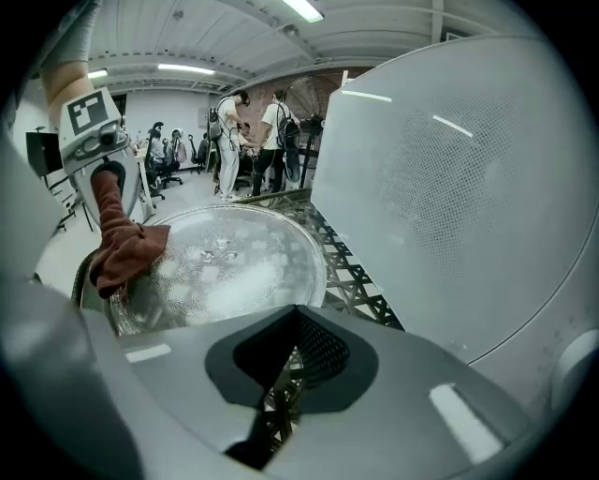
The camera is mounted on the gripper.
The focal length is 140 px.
depth reading for the point at (x=250, y=149) (feet):
5.6
far object the point at (x=298, y=149) vs the point at (x=211, y=192):
point at (x=211, y=192)
distance from camera to the point at (x=302, y=145) (feet):
7.1
the point at (x=346, y=146) camera distance (feet):
0.6
the point at (x=276, y=132) or the point at (x=248, y=168) farther away:
point at (x=248, y=168)
